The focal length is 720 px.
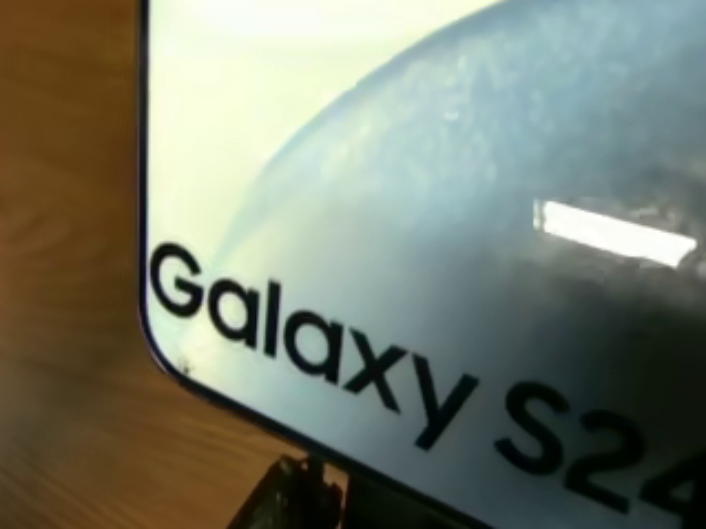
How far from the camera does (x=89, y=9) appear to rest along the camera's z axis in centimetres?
40.8

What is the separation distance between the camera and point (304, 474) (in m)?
0.088

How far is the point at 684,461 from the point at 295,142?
0.045 metres

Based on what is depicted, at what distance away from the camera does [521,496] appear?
6.7 cm

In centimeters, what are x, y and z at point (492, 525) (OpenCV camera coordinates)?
(1.4, 2.5, 6.9)

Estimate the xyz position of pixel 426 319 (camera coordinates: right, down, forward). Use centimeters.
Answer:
(0.7, 0.5, 6.8)

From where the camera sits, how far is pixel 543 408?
0.063m

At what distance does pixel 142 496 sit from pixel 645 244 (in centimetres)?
34.3

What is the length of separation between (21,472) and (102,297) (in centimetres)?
10.7

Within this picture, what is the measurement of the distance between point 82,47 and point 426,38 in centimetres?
39.5

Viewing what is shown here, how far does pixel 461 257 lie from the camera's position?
0.064 m

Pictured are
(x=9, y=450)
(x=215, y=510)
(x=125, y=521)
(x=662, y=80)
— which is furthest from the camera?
(x=9, y=450)

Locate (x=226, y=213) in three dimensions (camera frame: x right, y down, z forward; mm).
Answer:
(-13, -6, 78)

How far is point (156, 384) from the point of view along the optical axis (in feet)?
1.174

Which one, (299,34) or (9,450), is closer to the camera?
(299,34)

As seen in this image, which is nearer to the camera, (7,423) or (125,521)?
(125,521)

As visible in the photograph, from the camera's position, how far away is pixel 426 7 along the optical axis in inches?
2.35

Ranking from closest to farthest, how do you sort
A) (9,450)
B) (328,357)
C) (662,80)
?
(662,80) → (328,357) → (9,450)

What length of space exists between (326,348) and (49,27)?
41.6 centimetres

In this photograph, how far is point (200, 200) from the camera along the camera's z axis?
0.261 ft

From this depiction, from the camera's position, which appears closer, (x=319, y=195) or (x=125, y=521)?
(x=319, y=195)

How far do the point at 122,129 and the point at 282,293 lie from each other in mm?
338

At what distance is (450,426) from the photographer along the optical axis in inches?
2.72
